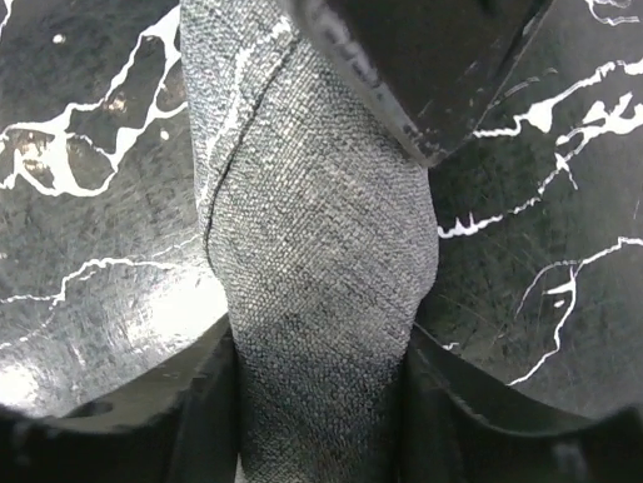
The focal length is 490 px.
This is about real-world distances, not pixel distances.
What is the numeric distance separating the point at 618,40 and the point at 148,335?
0.536 ft

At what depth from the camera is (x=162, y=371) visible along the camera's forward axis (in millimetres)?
95

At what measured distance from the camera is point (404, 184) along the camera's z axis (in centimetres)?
10.6

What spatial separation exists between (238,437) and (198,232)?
6.1cm

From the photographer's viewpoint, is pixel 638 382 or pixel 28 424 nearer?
pixel 28 424

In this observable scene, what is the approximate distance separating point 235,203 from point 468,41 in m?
0.054

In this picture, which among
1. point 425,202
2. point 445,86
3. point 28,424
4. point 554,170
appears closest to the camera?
point 28,424

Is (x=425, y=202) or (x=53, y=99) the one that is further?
(x=53, y=99)

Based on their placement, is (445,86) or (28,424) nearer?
(28,424)

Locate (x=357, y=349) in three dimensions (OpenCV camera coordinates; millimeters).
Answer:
(8, 24, 109)

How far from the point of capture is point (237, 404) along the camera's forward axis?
4.65 inches

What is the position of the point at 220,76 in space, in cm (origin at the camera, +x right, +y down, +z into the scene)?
(-2.0, -3.2, 9.7)

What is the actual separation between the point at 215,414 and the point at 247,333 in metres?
0.021

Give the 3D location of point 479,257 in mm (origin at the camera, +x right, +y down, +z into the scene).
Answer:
(48, 5, 148)

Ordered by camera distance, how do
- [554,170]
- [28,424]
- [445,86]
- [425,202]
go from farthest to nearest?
[554,170] → [425,202] → [445,86] → [28,424]

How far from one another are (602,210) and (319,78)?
3.94 inches

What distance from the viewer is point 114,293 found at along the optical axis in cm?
15.3

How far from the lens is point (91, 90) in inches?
5.61

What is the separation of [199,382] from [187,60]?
64 mm

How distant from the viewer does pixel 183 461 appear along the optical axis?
76 mm

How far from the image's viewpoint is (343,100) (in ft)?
0.313

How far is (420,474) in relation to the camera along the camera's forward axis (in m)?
0.098

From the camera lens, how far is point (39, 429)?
4.1 centimetres
